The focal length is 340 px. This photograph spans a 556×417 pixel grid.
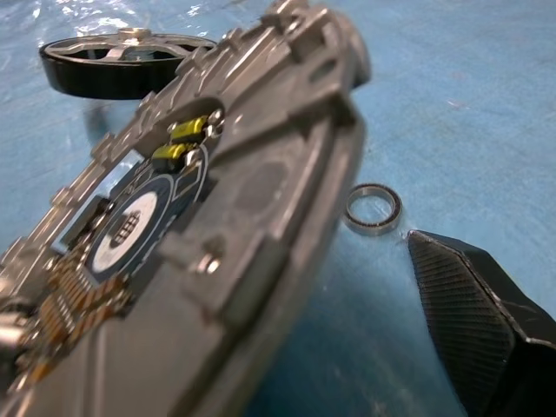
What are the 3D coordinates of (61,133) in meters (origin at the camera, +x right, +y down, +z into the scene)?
(-0.113, -0.040, 0.181)

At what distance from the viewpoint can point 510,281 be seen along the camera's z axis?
0.068 meters

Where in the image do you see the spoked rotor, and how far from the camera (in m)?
(122, 61), 0.146 m

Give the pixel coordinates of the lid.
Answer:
[200, 217]

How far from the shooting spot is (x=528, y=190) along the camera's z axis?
0.117 m

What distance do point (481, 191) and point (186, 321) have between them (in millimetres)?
117

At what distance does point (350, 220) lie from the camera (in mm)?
118

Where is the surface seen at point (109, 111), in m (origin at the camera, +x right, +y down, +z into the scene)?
(-0.090, -0.053, 0.187)

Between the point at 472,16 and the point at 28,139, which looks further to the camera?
the point at 472,16

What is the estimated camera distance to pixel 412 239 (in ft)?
0.337

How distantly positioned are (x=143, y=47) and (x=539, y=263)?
0.185m

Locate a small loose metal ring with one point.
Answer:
[373, 208]

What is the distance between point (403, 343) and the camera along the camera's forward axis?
90 millimetres

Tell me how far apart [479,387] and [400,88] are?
0.142m

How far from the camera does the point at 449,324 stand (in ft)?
0.251

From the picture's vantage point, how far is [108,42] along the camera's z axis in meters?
0.172

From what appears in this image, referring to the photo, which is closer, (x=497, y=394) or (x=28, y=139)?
(x=497, y=394)

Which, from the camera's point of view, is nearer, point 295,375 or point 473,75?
point 295,375

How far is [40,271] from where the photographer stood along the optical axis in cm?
9.6

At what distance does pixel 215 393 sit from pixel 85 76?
0.156m
